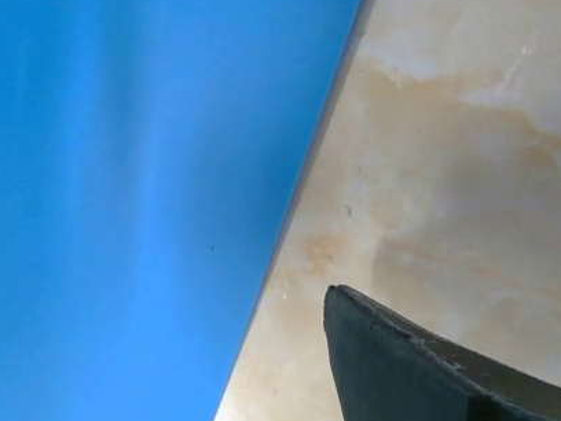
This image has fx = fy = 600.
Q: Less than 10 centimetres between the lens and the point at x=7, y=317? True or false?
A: False.
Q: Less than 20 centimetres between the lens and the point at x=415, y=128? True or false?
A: True.
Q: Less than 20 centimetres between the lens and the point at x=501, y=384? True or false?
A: True.
